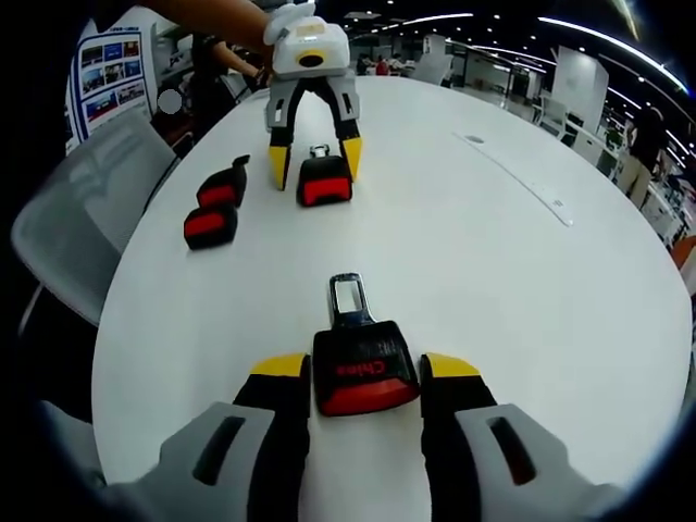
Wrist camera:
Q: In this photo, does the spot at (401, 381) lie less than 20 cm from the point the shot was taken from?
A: Yes
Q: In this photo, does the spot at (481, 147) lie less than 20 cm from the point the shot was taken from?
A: No
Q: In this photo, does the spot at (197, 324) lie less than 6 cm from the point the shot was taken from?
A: No
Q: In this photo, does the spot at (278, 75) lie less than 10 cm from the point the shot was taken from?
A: No
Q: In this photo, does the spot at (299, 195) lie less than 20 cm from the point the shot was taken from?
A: No
